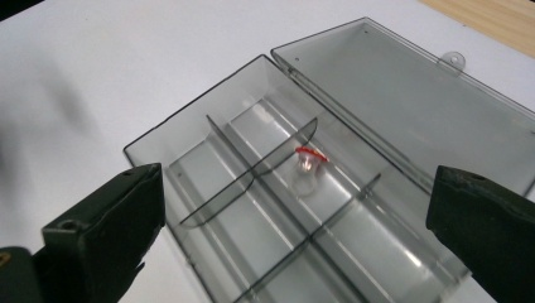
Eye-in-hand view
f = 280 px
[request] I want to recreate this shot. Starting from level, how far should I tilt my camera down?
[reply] ~61°
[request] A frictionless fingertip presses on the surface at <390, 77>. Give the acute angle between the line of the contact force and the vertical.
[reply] ~0°
